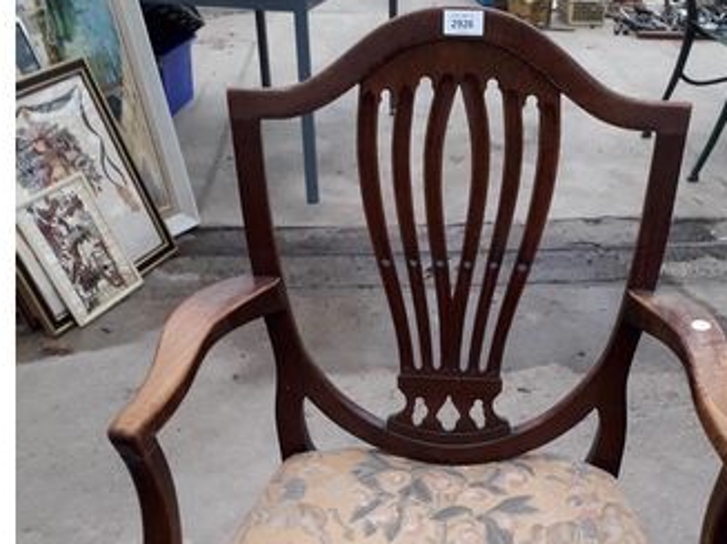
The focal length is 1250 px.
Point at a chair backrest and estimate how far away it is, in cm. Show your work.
Location: (443, 254)
Edges: (447, 9), (447, 458)
Size in the image = 458 - 9 = 449 px
Real size: about 50.1 cm
Distance = focal length * real size / size in the image = 1250 * 50.1 / 449 = 139.5 cm
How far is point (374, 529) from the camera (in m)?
1.322
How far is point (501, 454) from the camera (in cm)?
144.5
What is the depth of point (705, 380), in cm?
121.1
